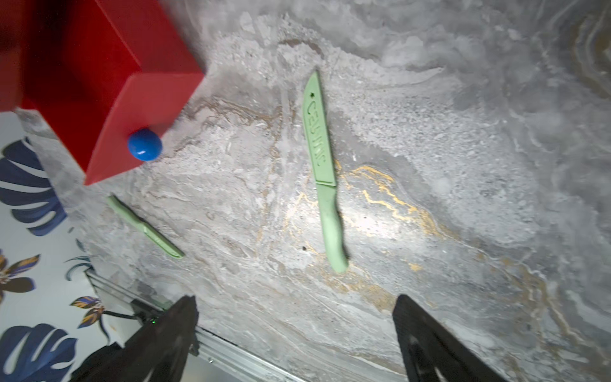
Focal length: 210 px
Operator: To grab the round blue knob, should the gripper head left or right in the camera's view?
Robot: Left
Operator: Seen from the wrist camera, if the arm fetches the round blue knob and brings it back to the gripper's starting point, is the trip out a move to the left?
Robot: Yes
